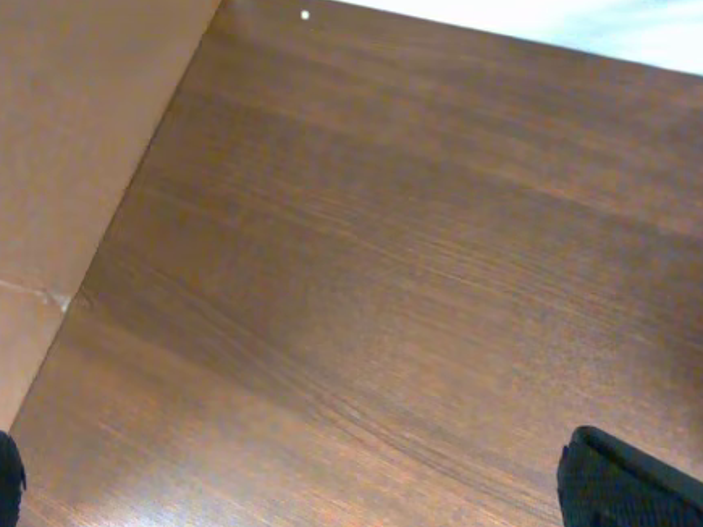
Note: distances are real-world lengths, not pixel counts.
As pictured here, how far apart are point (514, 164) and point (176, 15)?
1.321 ft

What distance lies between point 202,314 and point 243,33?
330 millimetres

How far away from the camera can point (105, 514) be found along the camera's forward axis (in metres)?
0.487

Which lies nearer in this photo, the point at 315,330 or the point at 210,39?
the point at 315,330

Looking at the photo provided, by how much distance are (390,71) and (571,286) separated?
0.280 metres

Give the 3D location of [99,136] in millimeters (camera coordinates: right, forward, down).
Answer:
(-264, 530, -133)

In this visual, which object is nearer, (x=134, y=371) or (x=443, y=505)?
(x=443, y=505)

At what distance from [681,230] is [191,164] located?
476 mm

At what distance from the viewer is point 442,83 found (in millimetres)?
545

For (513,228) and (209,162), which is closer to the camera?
(513,228)

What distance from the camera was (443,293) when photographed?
49.1 cm

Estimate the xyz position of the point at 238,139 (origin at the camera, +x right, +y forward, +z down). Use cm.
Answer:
(-12.5, 56.9, -13.5)

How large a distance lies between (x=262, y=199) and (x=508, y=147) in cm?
24.7

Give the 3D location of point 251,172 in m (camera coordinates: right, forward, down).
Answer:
(-0.108, 0.556, -0.097)

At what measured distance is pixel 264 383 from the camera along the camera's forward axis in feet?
1.625

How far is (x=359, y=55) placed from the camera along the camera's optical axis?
0.569 metres

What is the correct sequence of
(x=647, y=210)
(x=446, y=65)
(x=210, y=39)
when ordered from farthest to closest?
(x=210, y=39)
(x=446, y=65)
(x=647, y=210)

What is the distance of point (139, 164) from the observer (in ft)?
1.915

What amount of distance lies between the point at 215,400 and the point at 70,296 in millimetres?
208

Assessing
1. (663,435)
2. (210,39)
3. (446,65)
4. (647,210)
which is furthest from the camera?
(210,39)

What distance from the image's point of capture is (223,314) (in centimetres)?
52.0

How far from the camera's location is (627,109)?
1.659ft

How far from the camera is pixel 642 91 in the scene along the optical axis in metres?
0.508
